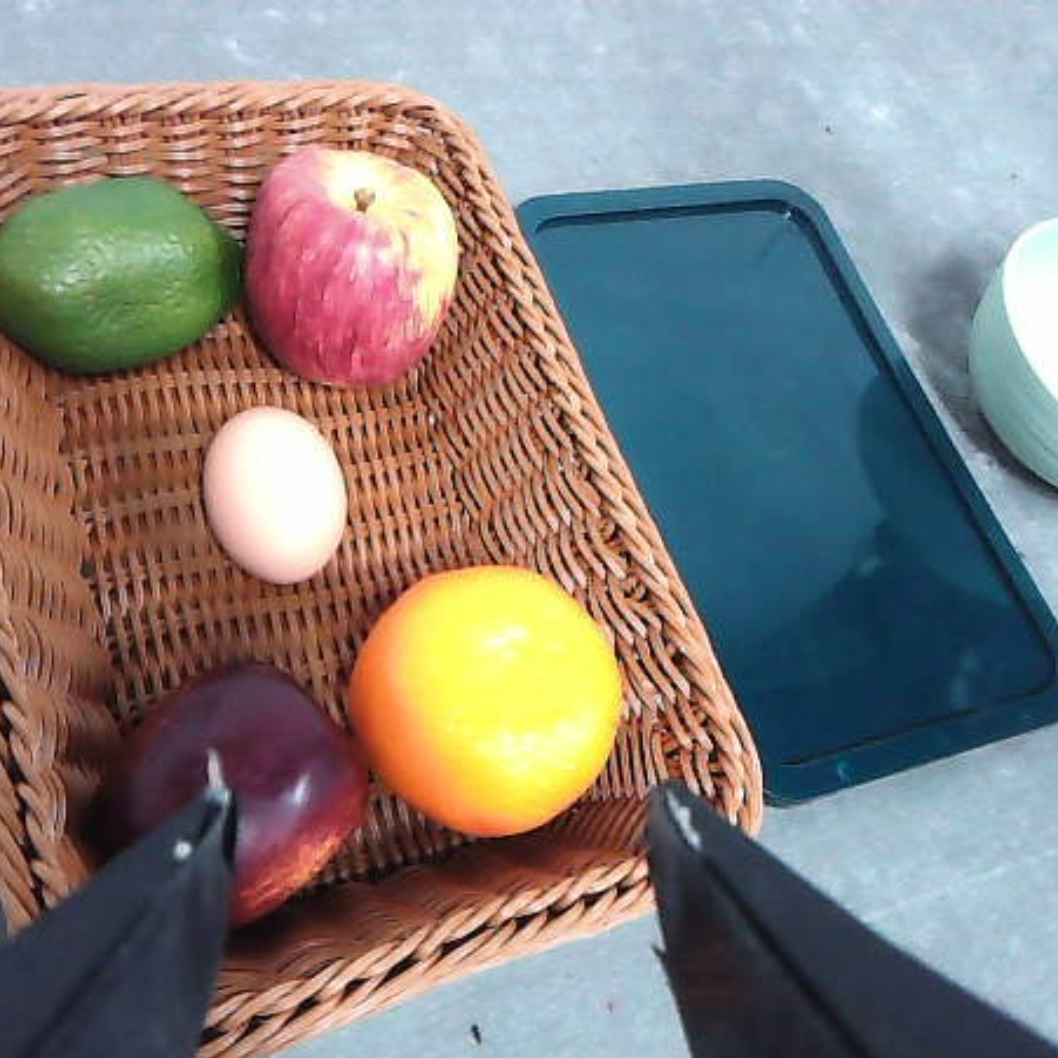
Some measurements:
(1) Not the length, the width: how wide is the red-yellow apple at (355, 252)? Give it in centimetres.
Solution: 6.7 centimetres
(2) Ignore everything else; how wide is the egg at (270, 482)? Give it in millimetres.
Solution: 42 millimetres
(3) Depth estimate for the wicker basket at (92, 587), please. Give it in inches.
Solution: 13.1 inches
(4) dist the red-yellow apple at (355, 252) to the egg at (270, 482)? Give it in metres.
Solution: 0.076 metres
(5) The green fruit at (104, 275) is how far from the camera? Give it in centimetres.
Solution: 32.5 centimetres
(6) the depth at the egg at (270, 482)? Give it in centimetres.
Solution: 31.9 centimetres
